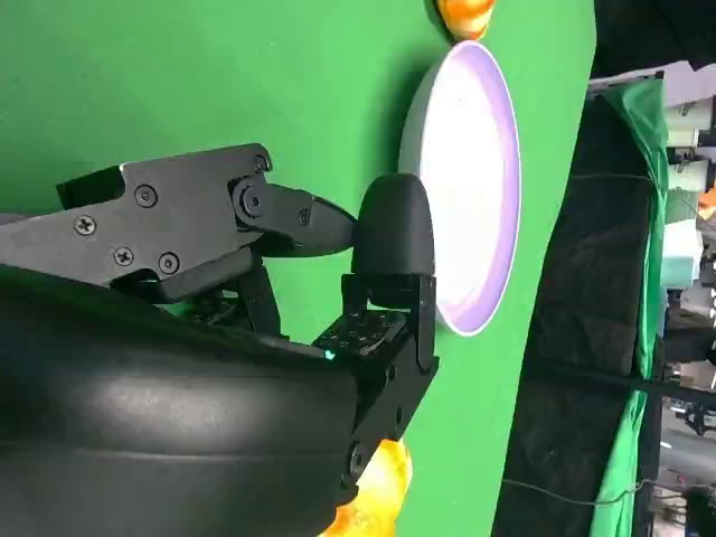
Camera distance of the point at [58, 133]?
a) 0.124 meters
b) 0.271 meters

a

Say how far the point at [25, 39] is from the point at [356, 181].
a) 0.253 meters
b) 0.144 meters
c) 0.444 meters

b

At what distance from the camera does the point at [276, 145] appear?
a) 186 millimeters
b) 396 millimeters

a

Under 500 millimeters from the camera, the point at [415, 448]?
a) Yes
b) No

a

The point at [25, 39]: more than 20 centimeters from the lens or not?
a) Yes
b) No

b

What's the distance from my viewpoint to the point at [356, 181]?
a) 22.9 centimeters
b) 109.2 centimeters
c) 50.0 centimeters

a

